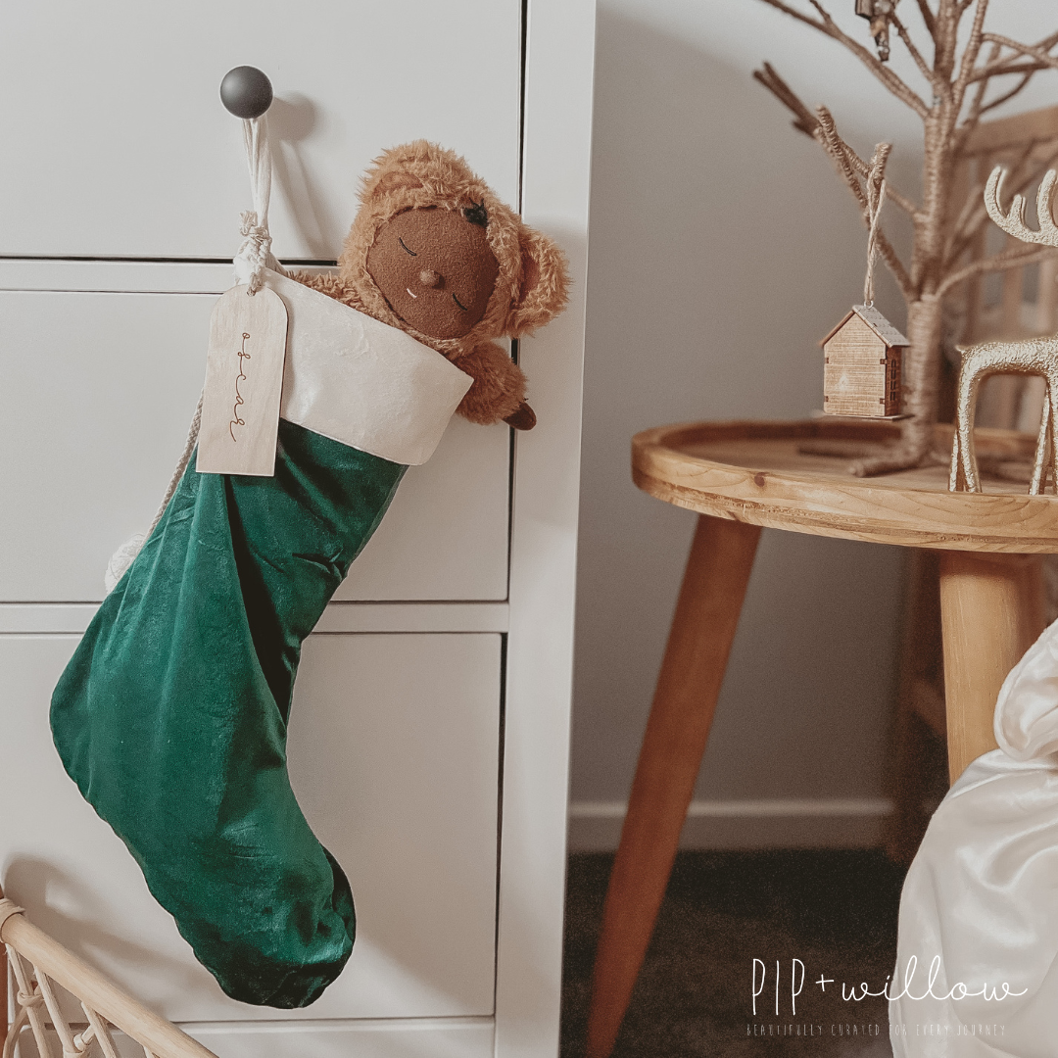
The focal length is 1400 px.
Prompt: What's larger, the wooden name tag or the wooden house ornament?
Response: The wooden name tag.

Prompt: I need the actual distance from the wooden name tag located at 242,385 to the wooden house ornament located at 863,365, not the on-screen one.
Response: 430 mm.

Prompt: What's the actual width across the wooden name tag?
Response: 45 mm.

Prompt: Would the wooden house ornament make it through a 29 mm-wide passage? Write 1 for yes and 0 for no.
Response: 0

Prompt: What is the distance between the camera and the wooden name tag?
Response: 851 mm.

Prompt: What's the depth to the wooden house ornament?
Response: 983 mm.

